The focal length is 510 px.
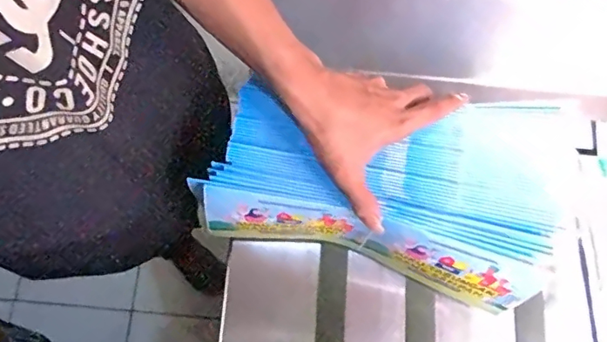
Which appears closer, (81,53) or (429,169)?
(81,53)

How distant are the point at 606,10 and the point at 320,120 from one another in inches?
15.71

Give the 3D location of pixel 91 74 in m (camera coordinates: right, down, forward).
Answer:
(-0.145, -0.066, 0.347)

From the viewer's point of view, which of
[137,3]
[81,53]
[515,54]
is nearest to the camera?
[81,53]

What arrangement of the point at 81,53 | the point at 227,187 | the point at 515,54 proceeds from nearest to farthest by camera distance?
the point at 81,53 < the point at 227,187 < the point at 515,54

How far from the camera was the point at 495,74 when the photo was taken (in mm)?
635

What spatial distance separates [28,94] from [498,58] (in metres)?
0.518

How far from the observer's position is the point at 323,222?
479mm

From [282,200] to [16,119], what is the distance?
21.3 centimetres

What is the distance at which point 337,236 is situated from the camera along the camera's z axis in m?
0.520

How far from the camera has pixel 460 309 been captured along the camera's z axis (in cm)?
55.5

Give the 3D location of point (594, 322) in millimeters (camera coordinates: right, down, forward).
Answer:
(321, 166, 571)

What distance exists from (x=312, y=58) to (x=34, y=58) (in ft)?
0.663

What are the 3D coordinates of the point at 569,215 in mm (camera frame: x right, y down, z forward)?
(296, 49, 574)

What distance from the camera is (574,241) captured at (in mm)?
571

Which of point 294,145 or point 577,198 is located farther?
point 577,198

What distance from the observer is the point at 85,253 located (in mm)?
516

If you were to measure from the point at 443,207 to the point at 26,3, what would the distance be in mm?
350

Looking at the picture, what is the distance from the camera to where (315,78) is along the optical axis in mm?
402

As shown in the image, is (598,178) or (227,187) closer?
(227,187)

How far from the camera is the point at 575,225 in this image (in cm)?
57.1

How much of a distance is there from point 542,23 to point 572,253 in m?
0.262

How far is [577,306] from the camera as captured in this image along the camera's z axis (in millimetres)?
567
